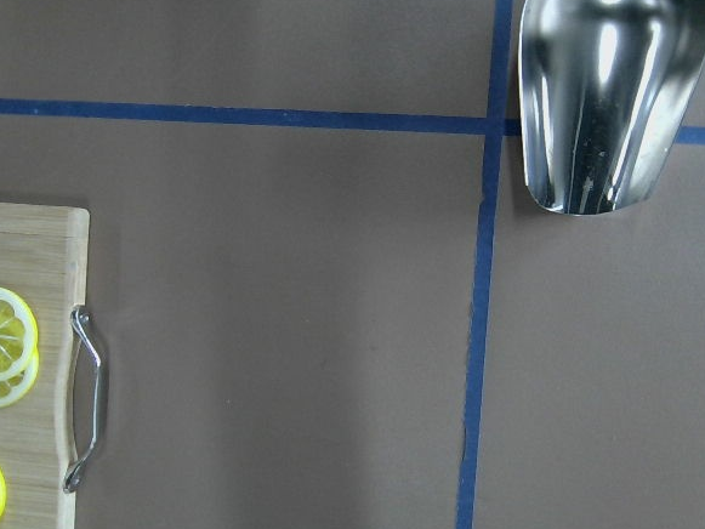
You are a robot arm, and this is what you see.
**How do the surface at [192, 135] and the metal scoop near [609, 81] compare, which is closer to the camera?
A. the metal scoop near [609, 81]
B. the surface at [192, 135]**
A

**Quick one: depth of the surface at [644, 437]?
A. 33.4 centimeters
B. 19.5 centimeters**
A

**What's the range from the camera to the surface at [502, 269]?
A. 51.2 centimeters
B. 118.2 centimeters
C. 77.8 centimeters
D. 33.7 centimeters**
D

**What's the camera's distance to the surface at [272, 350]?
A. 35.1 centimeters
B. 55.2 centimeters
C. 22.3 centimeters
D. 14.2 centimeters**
A

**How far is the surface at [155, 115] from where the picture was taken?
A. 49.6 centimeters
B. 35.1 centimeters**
B

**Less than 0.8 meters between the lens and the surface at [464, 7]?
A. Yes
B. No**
A

